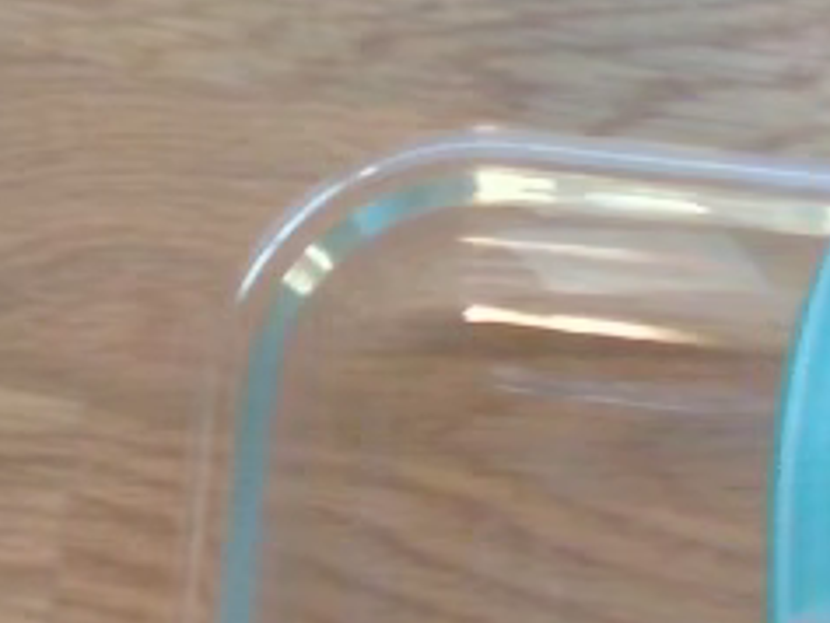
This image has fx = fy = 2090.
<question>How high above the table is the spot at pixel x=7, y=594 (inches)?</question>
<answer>It's 0.0 inches up.</answer>
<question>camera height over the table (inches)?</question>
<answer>It's 12.2 inches up.</answer>
